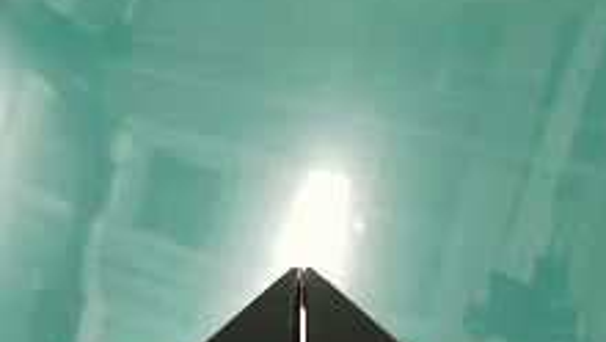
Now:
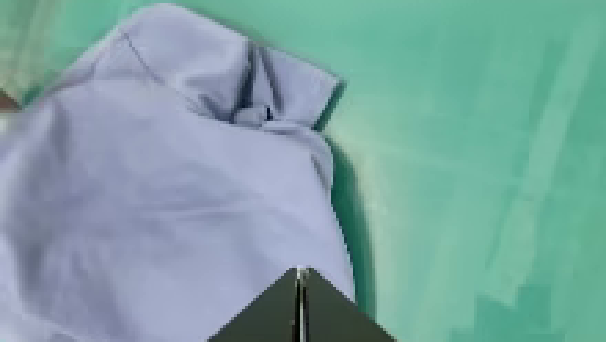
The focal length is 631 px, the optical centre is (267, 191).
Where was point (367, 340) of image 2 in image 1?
on the gripper
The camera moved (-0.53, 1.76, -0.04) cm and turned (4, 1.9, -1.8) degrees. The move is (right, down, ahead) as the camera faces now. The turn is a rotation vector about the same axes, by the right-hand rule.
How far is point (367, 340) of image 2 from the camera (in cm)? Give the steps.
Same point in image 1: it moves with the camera, so can't triangulate
Estimated depth ≈ 12.0 cm
